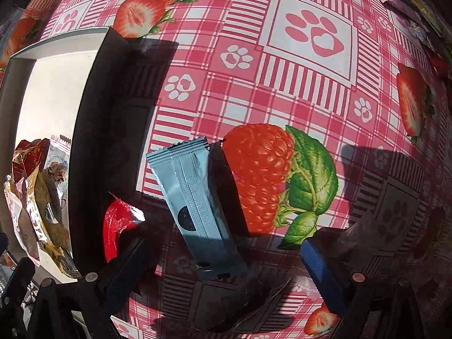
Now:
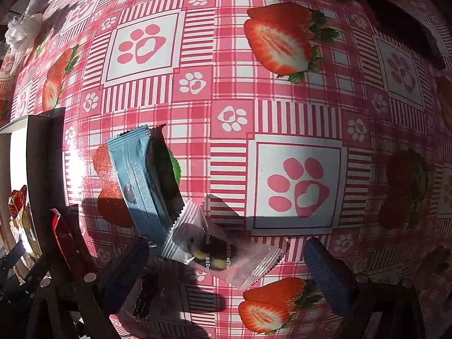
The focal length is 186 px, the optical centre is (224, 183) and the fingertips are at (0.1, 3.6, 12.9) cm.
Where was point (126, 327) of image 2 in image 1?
[165, 335]
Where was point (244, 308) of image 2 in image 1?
[315, 313]
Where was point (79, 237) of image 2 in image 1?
[148, 236]
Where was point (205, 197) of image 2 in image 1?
[345, 218]
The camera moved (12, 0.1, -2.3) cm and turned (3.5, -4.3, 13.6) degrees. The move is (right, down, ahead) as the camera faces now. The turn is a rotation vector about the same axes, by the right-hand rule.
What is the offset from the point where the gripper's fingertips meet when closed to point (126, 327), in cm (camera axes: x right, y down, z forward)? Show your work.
Same point in image 1: (165, 335)
Lens distortion: too large to triangulate
Estimated depth ≈ 17.8 cm
Right of the camera ≈ -14.0 cm
Down from the camera ≈ 20.7 cm
From the fingertips = (right, down, depth) − fingertips = (-14.0, 20.7, 17.8) − (0.1, 3.6, 12.9) = (-14.1, 17.1, 4.9) cm
Would closing now pinch that exact spot? no
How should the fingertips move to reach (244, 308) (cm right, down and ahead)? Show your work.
Same point in image 1: (315, 313)
Lens distortion: too large to triangulate
Estimated depth ≈ 15.1 cm
Right of the camera ≈ 1.9 cm
Down from the camera ≈ 12.1 cm
From the fingertips = (right, down, depth) − fingertips = (1.9, 12.1, 15.1) − (0.1, 3.6, 12.9) = (1.8, 8.5, 2.2) cm
Would closing now pinch that exact spot? no
